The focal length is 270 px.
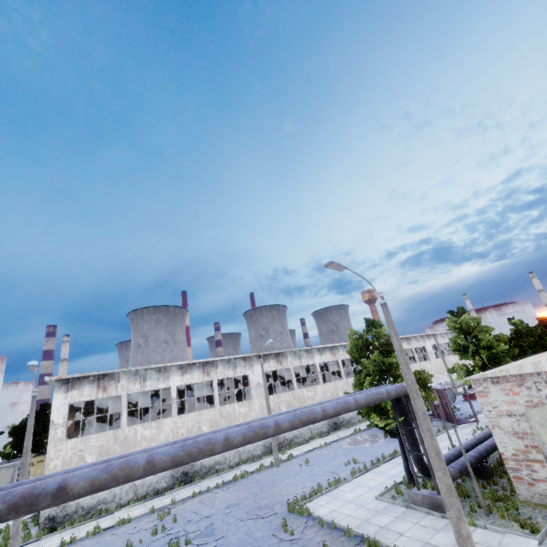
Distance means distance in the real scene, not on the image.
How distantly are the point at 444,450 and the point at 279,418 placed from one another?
17127mm

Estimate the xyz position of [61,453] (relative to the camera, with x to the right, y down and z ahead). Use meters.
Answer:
(-15.64, 13.30, 20.22)

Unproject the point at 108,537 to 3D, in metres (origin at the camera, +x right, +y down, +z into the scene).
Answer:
(-9.70, 15.55, 16.12)

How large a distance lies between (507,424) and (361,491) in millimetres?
8571

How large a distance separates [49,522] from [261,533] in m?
16.2

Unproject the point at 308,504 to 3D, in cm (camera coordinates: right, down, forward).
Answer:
(198, 1293, 1530)

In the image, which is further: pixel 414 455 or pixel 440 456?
pixel 414 455

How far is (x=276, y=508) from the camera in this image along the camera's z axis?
15.5 m

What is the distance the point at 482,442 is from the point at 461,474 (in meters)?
5.19

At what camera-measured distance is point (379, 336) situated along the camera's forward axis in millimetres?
16734

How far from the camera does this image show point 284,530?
12.9m

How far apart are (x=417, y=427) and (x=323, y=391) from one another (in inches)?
875

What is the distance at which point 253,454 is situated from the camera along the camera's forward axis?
88.7 ft

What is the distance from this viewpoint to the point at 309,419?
10.2 meters

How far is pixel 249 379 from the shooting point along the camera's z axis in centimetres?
2997

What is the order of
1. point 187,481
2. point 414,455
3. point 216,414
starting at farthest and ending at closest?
1. point 216,414
2. point 187,481
3. point 414,455

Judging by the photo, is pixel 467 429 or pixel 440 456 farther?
pixel 467 429

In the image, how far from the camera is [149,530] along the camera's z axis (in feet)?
52.0

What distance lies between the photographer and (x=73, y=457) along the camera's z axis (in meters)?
20.4

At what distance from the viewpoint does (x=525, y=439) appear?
1186cm

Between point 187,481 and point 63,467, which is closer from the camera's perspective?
point 63,467

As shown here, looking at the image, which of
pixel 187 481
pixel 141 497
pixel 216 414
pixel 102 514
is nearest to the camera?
pixel 102 514

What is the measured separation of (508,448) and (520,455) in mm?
397
